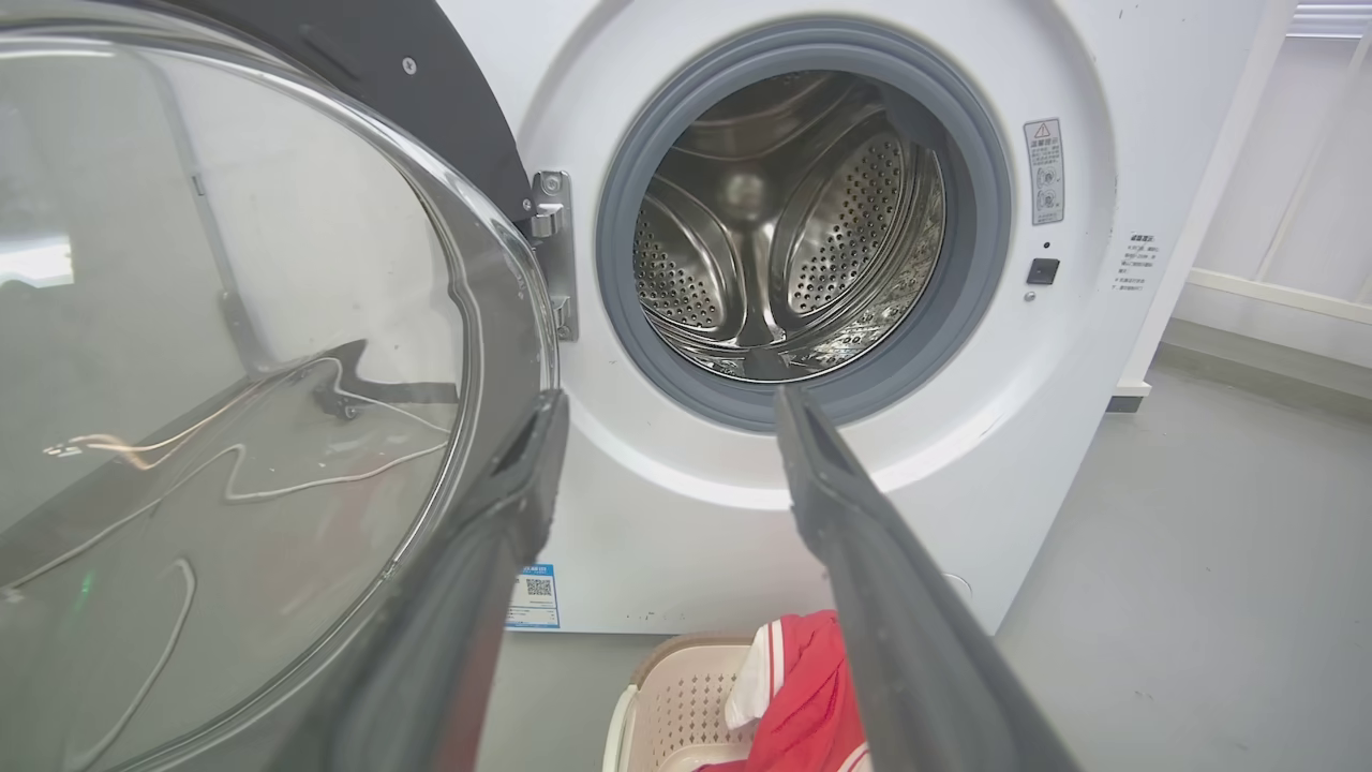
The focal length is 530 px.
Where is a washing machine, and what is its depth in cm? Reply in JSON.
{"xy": [383, 216], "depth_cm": 24.6}
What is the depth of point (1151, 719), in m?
0.567
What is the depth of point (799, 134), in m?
0.684
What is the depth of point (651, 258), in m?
0.800
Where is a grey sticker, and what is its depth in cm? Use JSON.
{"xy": [1041, 130], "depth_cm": 39.1}
